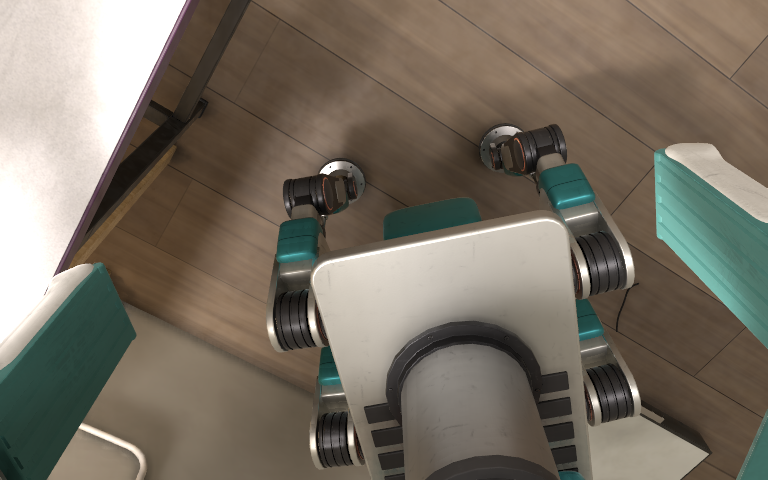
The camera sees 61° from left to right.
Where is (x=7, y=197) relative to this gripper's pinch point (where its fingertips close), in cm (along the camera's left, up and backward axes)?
(28.0, 3.4, -31.2)

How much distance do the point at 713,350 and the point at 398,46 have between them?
0.997 m

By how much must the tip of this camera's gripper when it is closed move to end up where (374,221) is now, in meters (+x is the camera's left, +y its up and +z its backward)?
(0.018, 0.040, -1.160)

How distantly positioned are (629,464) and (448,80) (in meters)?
1.013

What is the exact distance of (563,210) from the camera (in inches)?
34.54

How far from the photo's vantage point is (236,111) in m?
1.228

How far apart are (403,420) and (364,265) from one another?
0.607ft

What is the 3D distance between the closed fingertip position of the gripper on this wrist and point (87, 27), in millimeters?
355

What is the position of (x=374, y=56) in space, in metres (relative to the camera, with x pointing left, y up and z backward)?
(0.017, 0.336, -1.185)

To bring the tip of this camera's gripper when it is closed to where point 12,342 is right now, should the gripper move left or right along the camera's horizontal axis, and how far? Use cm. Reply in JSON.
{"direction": "left", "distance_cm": 7.9}

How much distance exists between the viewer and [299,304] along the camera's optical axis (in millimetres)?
859

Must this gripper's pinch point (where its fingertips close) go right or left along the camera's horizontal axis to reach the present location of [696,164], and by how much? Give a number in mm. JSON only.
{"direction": "right", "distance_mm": 72}

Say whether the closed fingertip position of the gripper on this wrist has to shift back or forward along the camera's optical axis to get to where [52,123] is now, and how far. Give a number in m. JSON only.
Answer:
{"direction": "forward", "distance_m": 0.287}

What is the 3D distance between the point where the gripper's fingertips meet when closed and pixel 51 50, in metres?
0.370

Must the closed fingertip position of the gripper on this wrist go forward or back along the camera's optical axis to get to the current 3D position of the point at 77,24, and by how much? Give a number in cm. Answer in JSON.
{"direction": "forward", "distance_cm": 25.8}

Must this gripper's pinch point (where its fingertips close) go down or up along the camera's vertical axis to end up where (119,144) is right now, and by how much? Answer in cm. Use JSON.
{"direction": "up", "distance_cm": 7.1}

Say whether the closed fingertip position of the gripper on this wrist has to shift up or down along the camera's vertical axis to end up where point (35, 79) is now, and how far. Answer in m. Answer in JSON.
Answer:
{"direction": "up", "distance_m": 0.112}

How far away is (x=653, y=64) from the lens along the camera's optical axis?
1197 mm

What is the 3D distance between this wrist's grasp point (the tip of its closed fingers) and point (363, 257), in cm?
56.9

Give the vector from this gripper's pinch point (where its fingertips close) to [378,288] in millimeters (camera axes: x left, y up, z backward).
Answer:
(5, -55, -587)
